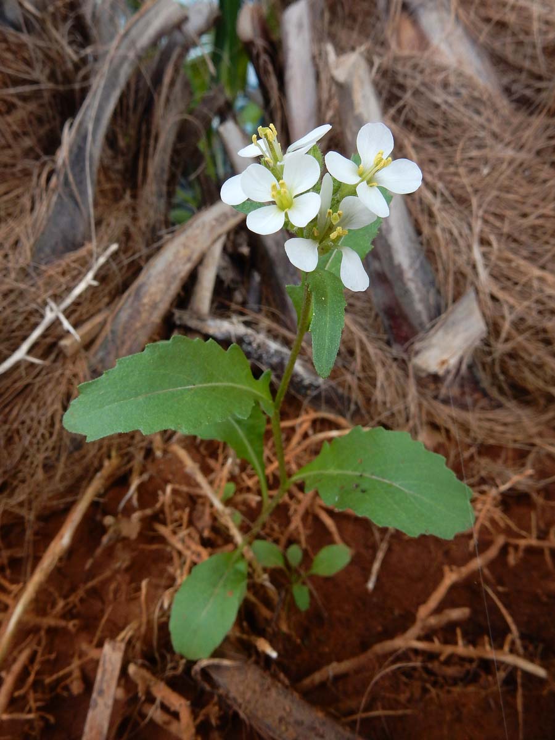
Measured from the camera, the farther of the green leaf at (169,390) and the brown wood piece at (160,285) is the brown wood piece.
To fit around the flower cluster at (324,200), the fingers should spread 3.7 cm.
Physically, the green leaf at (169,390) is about 4.5 cm in length.
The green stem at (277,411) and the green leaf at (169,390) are 3.0 cm apart.
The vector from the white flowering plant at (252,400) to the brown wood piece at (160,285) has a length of 9.0 cm.
